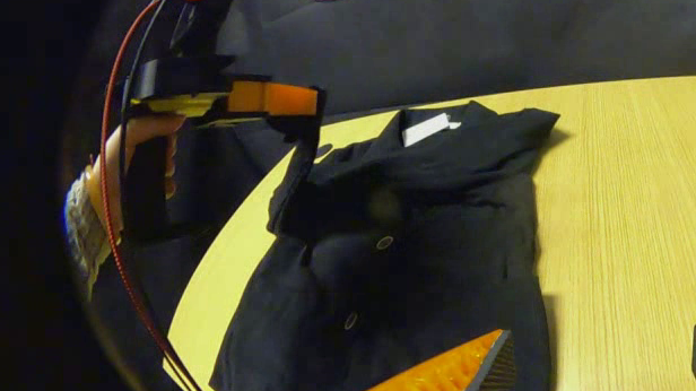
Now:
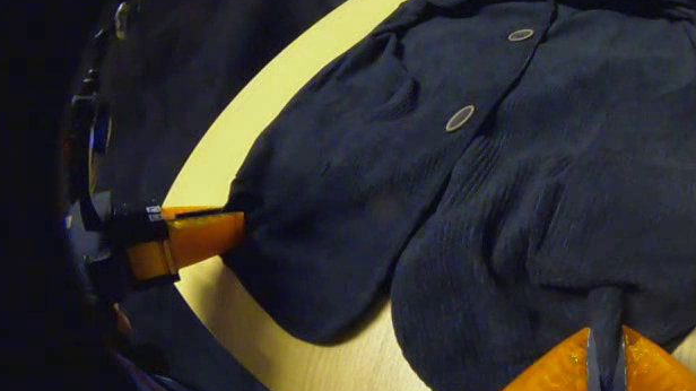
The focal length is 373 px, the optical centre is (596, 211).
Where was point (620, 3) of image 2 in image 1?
[452, 198]
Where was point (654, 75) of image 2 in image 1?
[471, 271]
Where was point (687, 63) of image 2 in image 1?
[497, 254]
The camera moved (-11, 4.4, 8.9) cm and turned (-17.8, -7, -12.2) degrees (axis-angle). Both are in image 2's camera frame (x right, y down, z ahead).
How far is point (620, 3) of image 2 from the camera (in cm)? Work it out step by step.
Same point in image 1: (452, 198)
Lens distortion: too large to triangulate
Depth by eye ≈ 27.7 cm
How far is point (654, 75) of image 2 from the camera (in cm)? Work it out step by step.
Same point in image 1: (471, 271)
Lens distortion: too large to triangulate
Depth by eye ≈ 23.3 cm
